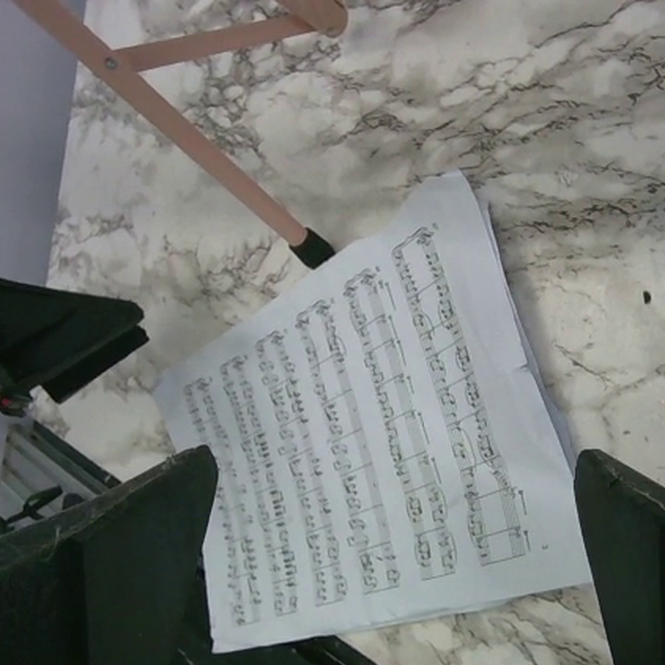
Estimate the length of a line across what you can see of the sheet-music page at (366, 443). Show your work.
Actual size ~ 21.0 cm
Endpoints: (324, 265), (408, 618)
Size in the image = sqrt((408 - 324)**2 + (618 - 265)**2) = 363 px
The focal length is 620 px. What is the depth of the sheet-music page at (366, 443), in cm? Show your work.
Depth = focal length * actual size / size in the image = 620 * 21.0 / 363 = 35.9 cm
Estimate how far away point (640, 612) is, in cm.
10.6
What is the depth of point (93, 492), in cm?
57.9
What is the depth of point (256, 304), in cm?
43.7
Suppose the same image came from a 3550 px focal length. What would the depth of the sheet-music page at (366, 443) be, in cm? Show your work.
Depth = focal length * actual size / size in the image = 3550 * 21.0 / 363 = 205.4 cm
